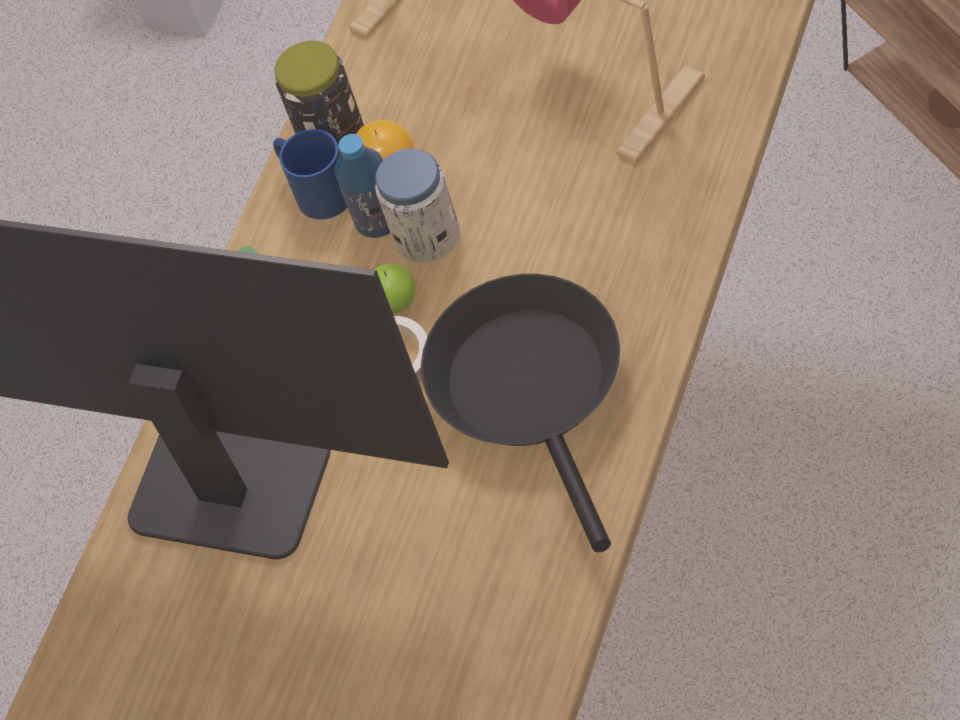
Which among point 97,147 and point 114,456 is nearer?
point 114,456

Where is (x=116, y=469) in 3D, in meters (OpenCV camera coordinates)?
(-0.590, 0.178, 3.409)

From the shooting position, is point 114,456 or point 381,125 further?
point 114,456

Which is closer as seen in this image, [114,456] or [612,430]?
[612,430]

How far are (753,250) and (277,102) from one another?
0.92 metres

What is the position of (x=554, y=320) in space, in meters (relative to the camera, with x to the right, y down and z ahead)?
(0.091, -0.048, 2.563)

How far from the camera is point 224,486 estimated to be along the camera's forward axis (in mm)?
2451

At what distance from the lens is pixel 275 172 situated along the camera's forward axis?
2768 mm

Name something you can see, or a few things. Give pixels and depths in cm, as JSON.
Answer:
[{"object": "pan", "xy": [525, 370], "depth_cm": 253.1}, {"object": "jar", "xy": [417, 205], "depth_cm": 254.7}]

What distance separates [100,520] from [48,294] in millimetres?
410

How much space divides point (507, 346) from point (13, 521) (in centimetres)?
118.0

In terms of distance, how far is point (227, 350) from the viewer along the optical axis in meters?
2.21

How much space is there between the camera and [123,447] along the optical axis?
3.43m

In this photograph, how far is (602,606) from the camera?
2.35m

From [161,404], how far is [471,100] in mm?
699

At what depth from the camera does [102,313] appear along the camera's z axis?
2.22 metres

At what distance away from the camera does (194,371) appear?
2.27 meters

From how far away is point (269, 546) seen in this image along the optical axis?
96.70 inches
